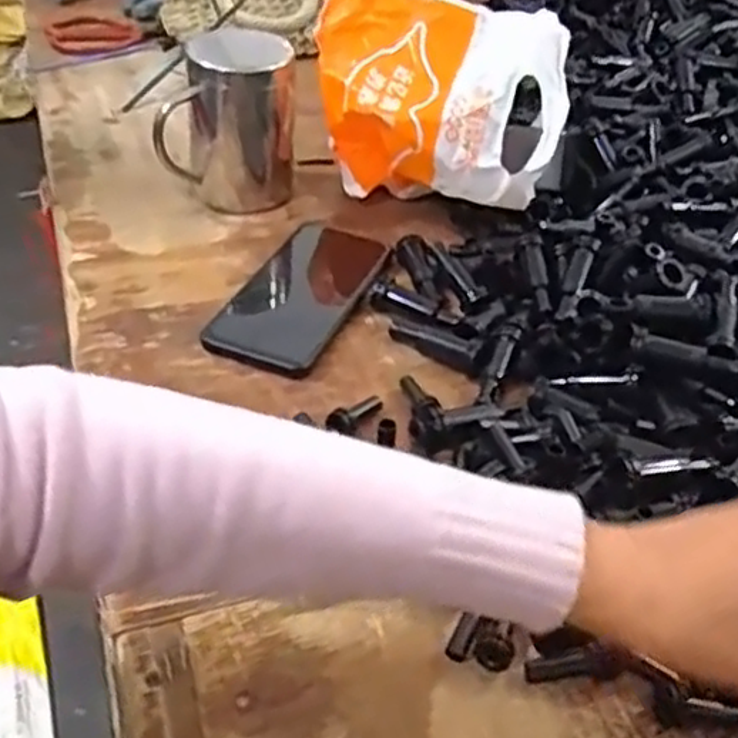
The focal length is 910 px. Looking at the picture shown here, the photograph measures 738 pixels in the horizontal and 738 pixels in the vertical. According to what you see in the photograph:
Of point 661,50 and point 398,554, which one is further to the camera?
point 661,50

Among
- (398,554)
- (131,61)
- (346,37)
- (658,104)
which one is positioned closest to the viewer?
(398,554)

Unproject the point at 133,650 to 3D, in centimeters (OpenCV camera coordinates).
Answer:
(-10.5, 12.5, 42.3)

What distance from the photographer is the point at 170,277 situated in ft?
2.083

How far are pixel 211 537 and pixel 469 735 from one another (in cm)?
16.1

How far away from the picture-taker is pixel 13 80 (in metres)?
2.132

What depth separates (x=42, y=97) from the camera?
2.701 ft

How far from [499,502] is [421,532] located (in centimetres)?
3.6

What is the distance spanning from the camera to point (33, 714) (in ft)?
3.791

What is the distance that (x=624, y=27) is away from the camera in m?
0.970

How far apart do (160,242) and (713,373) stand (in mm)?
395

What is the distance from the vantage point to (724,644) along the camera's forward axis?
0.324 meters

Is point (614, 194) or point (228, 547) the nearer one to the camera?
point (228, 547)

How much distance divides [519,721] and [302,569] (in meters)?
0.145

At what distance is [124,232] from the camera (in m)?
0.682

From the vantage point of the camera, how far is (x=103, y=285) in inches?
24.31

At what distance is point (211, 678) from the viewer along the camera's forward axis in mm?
414

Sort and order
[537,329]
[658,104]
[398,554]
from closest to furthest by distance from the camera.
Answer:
[398,554] < [537,329] < [658,104]

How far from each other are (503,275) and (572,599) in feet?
1.160

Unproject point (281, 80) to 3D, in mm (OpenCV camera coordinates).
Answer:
(-64, -210, 654)

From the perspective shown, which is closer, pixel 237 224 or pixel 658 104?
pixel 237 224

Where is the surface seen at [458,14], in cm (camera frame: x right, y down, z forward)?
(6.7, -26.7, 66.5)
